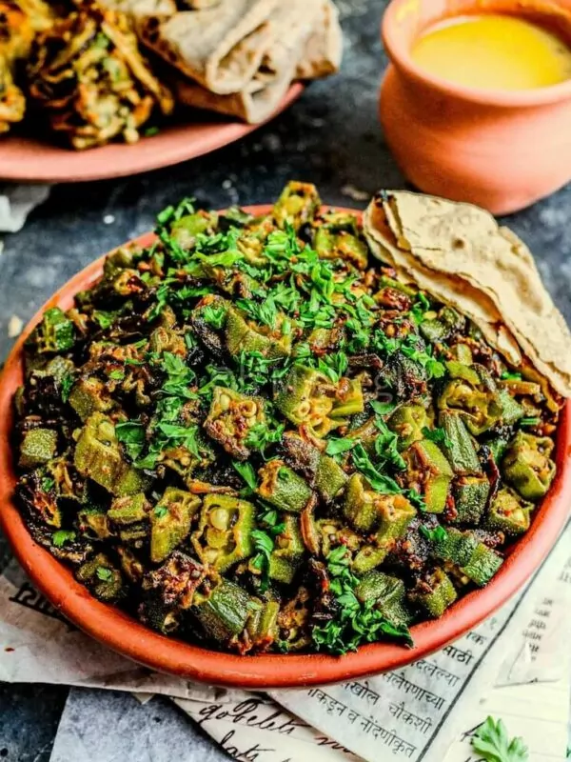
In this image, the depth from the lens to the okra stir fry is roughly forty-four centimetres.
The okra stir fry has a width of nineteen centimetres.
